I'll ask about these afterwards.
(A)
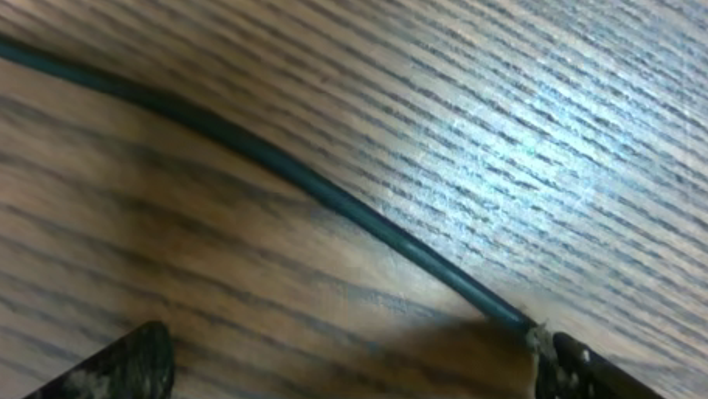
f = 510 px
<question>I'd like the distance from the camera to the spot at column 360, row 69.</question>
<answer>About 9.4 cm.</answer>
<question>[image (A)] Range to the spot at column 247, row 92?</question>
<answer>About 9.4 cm.</answer>
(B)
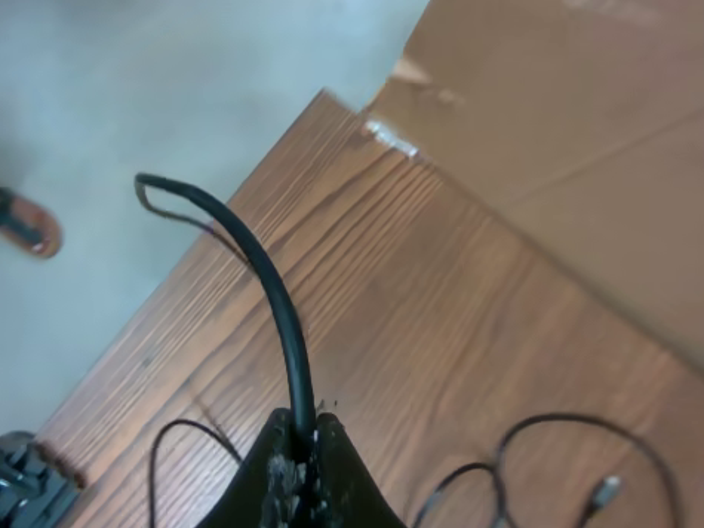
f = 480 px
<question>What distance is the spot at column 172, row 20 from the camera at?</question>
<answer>About 123.0 cm.</answer>
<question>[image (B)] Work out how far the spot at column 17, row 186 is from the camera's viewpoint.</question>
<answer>About 111.1 cm.</answer>
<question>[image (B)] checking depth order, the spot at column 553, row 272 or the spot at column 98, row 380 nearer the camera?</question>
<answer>The spot at column 98, row 380.</answer>
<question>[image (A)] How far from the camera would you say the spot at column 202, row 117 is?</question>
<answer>About 9.4 cm.</answer>
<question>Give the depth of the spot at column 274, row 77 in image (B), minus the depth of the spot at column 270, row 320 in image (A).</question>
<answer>114.9 cm.</answer>
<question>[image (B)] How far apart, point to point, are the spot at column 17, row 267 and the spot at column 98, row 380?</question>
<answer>About 91.9 cm.</answer>
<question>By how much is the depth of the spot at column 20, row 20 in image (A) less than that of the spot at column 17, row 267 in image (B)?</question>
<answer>99.0 cm.</answer>
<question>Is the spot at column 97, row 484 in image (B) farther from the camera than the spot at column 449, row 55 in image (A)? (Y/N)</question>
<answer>Y.</answer>
